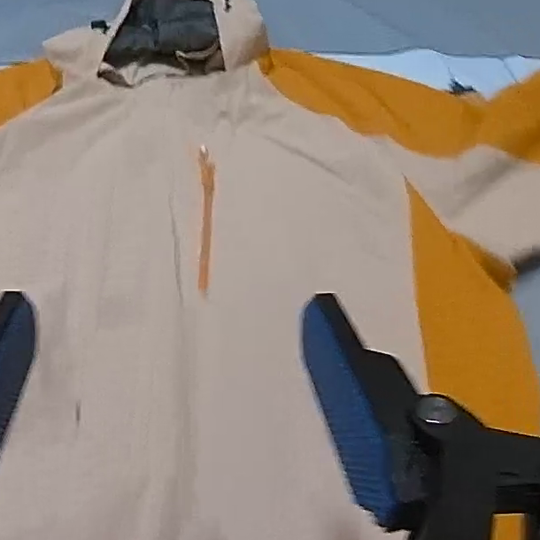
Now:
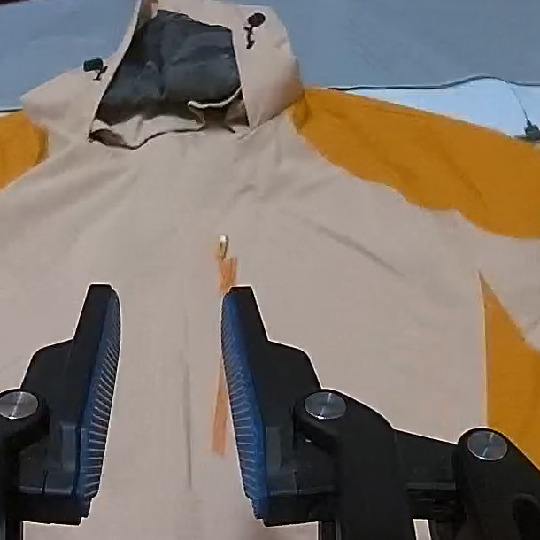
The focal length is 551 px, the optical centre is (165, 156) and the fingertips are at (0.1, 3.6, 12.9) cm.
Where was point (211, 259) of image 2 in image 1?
[194, 163]
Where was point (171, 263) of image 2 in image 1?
[163, 165]
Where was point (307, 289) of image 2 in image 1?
[269, 185]
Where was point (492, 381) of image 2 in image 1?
[416, 252]
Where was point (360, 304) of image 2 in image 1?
[310, 196]
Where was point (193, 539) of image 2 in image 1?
[185, 356]
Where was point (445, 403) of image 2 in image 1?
[378, 265]
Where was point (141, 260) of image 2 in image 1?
[138, 164]
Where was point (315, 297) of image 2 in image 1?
[275, 190]
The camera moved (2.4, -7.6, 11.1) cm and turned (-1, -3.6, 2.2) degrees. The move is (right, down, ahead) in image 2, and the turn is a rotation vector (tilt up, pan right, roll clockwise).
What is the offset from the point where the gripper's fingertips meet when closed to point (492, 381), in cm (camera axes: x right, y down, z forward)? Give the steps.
Match in image 1: (416, 252)
Lens distortion: too large to triangulate
Depth: about 26.4 cm
Right of the camera: about 19.4 cm
Down from the camera: about 13.4 cm
From the fingertips = (right, down, depth) - fingertips = (19.4, 13.4, 26.4) - (0.1, 3.6, 12.9) = (19.3, 9.8, 13.5) cm
Between the fingers? no
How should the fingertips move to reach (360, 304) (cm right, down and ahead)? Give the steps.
Match in image 1: (310, 196)
Lens distortion: too large to triangulate
Depth: about 32.9 cm
Right of the camera: about 12.5 cm
Down from the camera: about 9.5 cm
From the fingertips = (right, down, depth) - fingertips = (12.5, 9.5, 32.9) - (0.1, 3.6, 12.9) = (12.4, 5.9, 20.0) cm
Between the fingers? no
